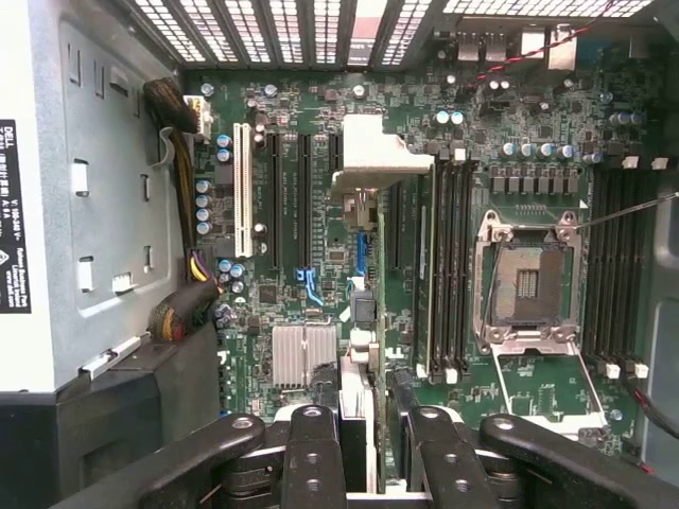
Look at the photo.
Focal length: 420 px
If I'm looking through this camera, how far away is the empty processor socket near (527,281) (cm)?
About 29.3 cm
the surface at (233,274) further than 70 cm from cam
Nope
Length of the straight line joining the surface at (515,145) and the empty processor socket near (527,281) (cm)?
About 9.5 cm
